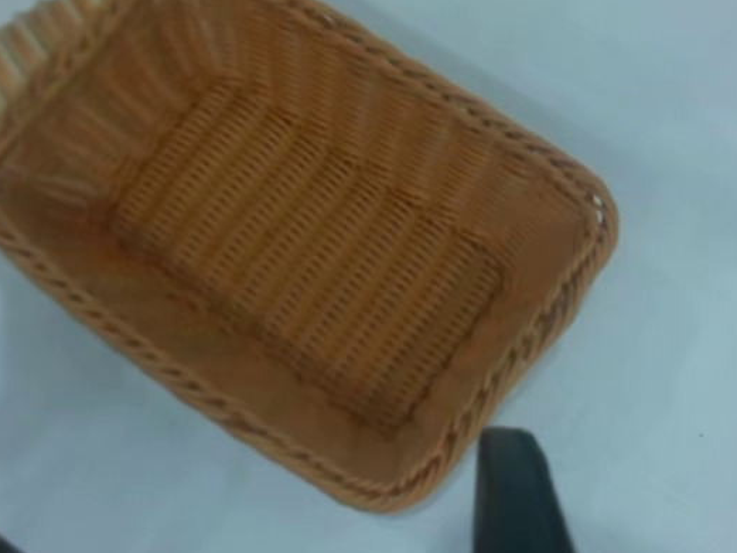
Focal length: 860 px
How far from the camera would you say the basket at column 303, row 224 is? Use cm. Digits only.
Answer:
50.8
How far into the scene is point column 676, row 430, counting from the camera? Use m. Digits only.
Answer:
0.477
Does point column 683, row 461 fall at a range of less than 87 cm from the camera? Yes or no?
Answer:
yes
